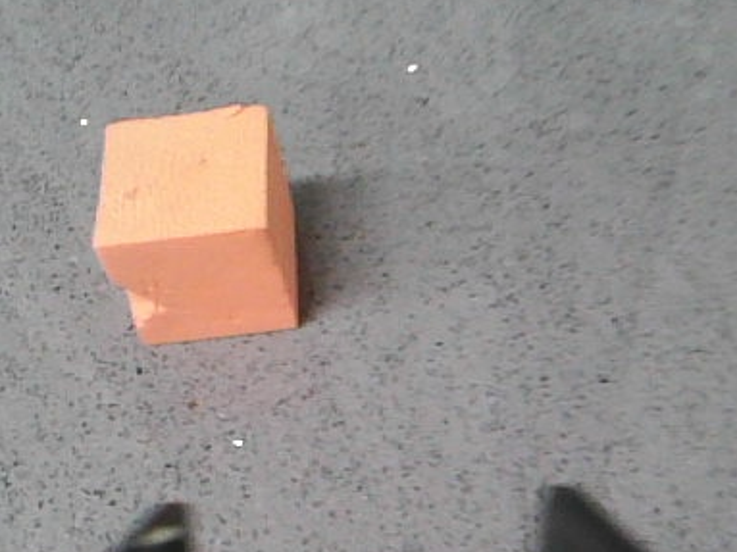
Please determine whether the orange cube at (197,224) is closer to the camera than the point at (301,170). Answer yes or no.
Yes
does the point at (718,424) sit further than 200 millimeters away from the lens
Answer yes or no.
Yes
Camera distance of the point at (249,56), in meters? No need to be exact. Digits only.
0.46
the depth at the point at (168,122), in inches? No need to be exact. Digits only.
14
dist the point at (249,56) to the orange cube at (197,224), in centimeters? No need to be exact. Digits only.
17
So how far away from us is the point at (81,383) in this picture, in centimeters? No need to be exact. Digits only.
36
